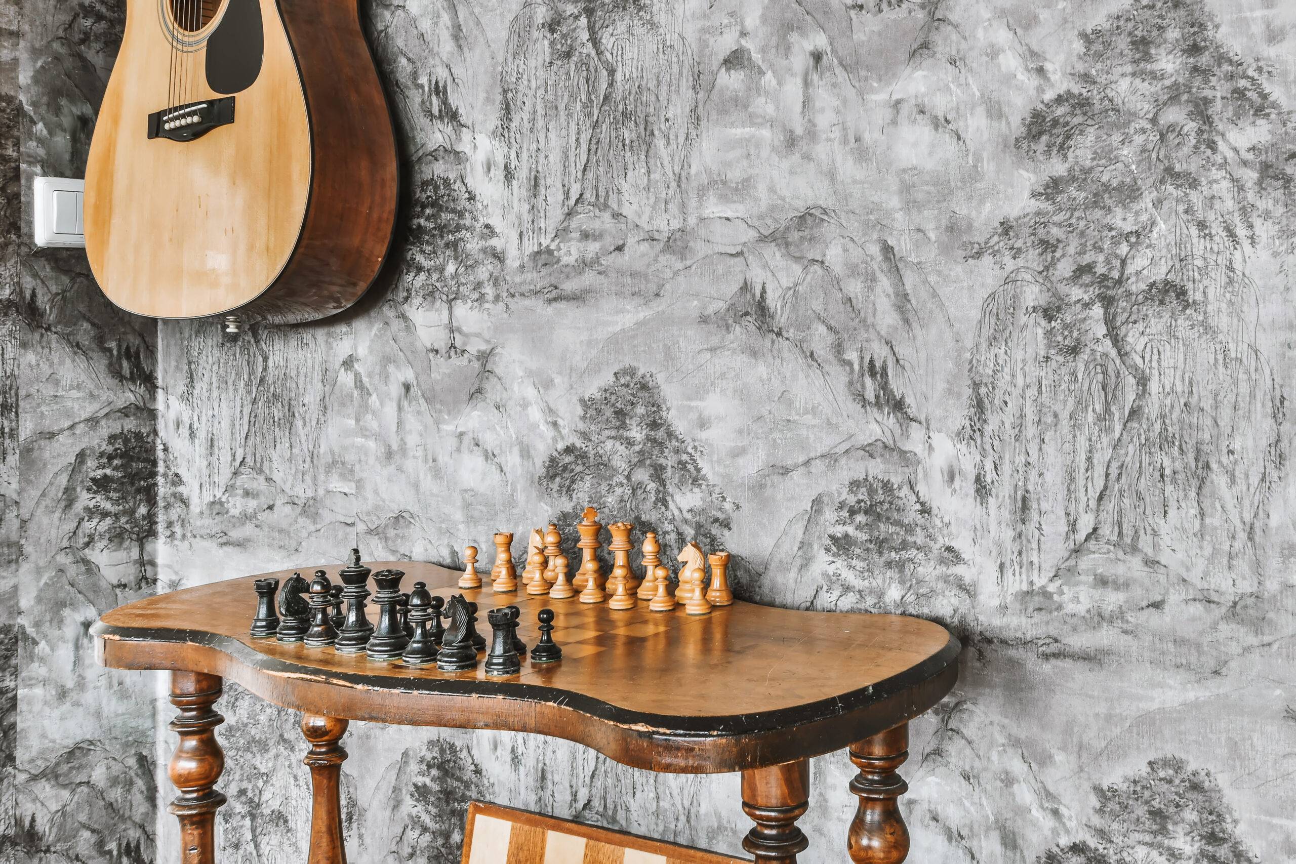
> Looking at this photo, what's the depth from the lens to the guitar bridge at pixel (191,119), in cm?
169.0cm.
